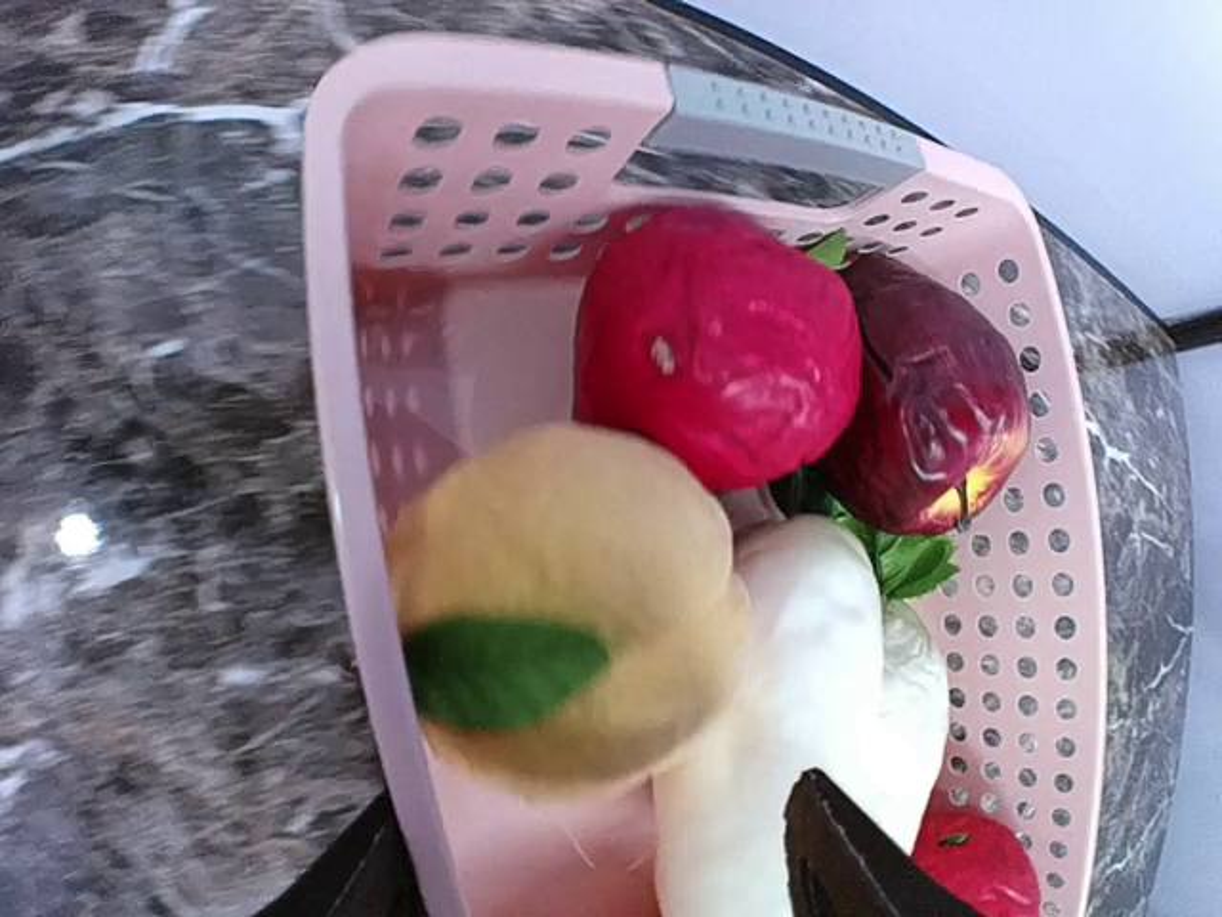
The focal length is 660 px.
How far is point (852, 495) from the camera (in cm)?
16.2
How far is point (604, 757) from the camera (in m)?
0.10
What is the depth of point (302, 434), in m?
0.15
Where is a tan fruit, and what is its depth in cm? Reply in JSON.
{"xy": [575, 524], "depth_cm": 10.6}
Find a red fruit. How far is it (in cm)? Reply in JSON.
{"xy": [718, 342], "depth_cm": 12.6}
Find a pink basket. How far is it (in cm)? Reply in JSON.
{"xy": [464, 157], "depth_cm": 11.2}
